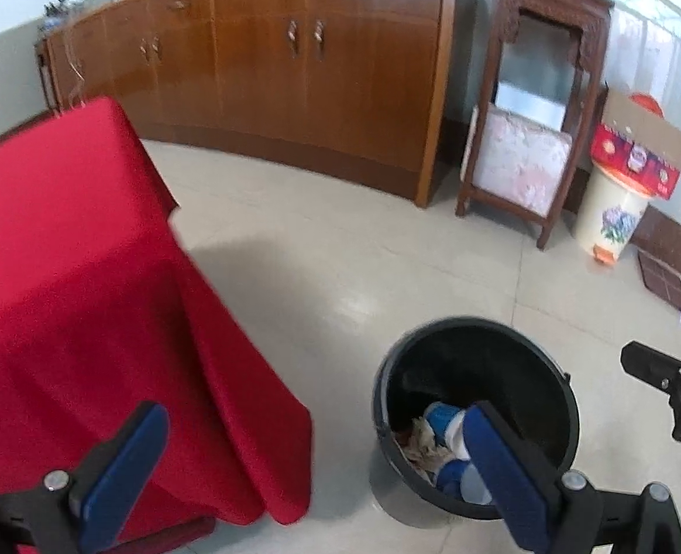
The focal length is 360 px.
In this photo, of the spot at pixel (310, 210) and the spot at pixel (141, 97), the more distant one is the spot at pixel (141, 97).
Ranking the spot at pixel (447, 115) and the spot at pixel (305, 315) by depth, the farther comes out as the spot at pixel (447, 115).
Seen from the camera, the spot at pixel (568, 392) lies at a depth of 34.2 centimetres.
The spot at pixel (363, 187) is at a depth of 113.9 centimetres.
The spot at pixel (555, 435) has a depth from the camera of 33.7 centimetres.
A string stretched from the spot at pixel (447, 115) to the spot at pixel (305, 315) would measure 69.9 centimetres.
